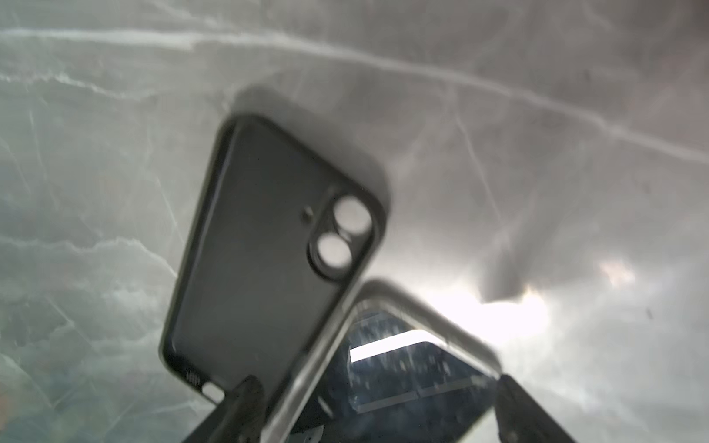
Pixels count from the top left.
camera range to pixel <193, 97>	5 inches.
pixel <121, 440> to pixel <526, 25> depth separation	6 inches.
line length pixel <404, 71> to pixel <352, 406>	6 inches.
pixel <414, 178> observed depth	4 inches.
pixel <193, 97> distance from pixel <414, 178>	4 inches.
